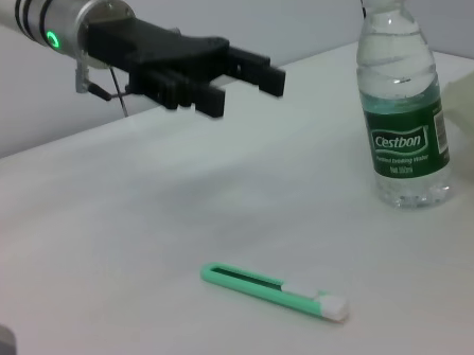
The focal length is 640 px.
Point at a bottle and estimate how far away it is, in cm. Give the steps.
Position in the image: (403, 112)
Endpoints: (361, 98), (439, 83)
Size in pixels = √((439 − 361)² + (98 − 83)²) = 79 px
Real size ≈ 5.8 cm
Distance = focal length × real size / size in pixels = 640 × 5.8 / 79 = 47.0 cm
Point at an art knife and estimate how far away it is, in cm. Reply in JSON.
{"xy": [274, 293], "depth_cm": 41.6}
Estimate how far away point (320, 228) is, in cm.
50.0
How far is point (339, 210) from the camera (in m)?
0.521
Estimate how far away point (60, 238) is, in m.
0.582
